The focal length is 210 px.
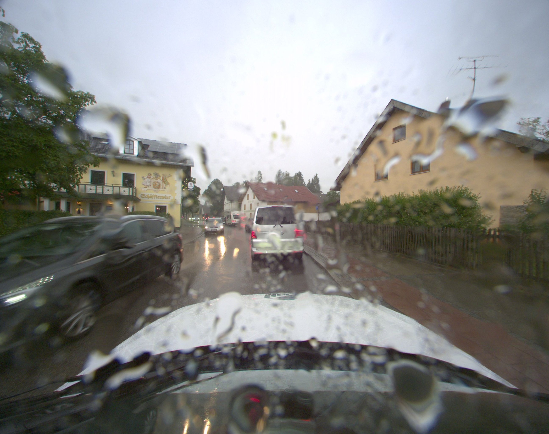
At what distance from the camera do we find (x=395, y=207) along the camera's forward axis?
25.3ft

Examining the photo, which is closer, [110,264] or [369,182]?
[110,264]

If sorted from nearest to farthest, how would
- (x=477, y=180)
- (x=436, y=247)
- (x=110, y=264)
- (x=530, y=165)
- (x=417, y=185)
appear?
(x=110, y=264), (x=436, y=247), (x=530, y=165), (x=477, y=180), (x=417, y=185)

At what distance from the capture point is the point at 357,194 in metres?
16.0

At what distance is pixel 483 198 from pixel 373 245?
5486 mm

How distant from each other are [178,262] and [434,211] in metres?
7.63

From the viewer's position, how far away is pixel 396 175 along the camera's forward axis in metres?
13.0

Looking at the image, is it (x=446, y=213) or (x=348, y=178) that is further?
(x=348, y=178)

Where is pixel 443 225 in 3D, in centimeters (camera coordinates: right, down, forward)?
(460, 27, 572)

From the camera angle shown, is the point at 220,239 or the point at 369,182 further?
the point at 220,239

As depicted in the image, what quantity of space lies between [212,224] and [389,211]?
51.7 feet

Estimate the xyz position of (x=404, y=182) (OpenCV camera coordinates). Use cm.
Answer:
(768, -197, 1251)

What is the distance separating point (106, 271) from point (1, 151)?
23.1 ft

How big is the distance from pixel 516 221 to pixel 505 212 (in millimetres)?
635

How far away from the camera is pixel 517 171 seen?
27.0 feet

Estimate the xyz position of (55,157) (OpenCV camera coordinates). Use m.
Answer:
(-8.59, -2.20, 7.91)

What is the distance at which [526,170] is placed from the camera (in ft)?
26.2

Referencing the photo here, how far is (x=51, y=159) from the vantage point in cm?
750

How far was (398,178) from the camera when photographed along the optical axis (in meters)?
12.9

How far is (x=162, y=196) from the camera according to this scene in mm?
20755

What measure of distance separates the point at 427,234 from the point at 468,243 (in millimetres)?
1174

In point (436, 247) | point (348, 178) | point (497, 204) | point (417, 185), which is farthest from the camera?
point (348, 178)

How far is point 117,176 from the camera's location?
63.1 ft
